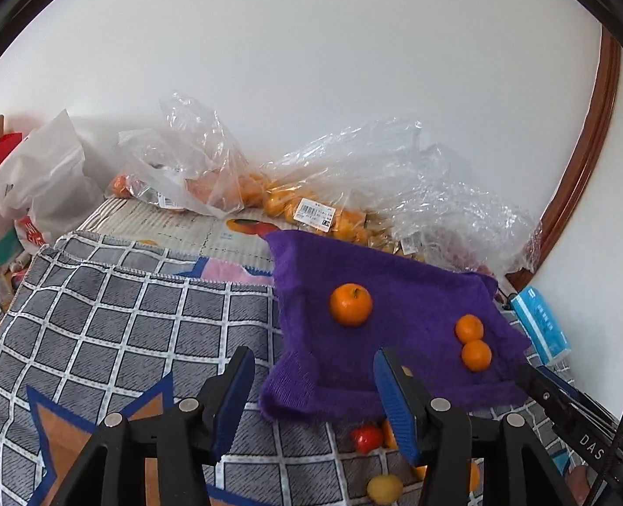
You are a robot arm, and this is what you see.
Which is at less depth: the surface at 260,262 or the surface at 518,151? The surface at 260,262
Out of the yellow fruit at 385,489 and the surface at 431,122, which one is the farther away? The surface at 431,122
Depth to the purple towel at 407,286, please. 356 millimeters
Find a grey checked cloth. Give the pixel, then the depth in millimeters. 122,321, 182 millimeters
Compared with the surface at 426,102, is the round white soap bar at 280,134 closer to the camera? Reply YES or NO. The camera can't see the round white soap bar from here.
